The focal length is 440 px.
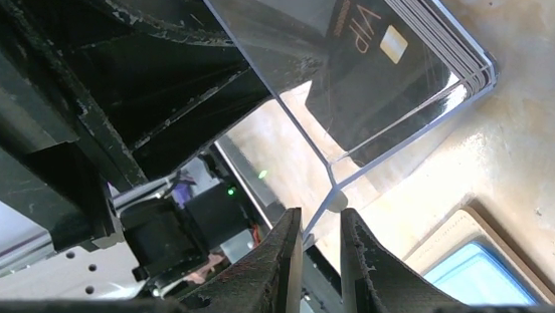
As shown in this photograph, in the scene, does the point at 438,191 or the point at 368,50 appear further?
the point at 438,191

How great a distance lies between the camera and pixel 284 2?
0.192 m

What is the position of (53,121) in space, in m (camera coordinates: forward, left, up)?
(0.093, 0.044, 0.007)

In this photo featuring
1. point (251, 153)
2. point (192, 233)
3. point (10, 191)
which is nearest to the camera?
point (10, 191)

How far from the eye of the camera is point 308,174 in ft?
1.004

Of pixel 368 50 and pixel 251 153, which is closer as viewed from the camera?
pixel 368 50

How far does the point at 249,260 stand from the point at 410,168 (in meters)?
0.110

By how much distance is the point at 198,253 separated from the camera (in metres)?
0.469

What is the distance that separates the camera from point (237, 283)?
8.4cm

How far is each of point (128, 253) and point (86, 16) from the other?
14.46 inches

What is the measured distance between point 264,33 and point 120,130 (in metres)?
0.053

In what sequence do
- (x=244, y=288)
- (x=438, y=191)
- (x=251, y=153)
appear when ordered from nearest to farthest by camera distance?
(x=244, y=288)
(x=438, y=191)
(x=251, y=153)

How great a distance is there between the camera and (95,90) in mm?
114

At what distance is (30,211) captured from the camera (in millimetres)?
115

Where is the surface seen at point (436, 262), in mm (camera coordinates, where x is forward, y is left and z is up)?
(202, -77, -51)

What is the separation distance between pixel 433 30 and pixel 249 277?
89 mm

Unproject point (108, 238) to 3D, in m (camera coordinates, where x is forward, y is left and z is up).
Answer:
(0.132, 0.048, -0.024)

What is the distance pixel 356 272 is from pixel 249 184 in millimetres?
392

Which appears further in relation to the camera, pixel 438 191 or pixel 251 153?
pixel 251 153

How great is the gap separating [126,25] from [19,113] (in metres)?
0.028

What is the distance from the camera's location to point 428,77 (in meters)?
0.127

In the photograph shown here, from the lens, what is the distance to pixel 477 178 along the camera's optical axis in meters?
0.149

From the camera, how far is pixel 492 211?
5.95 inches
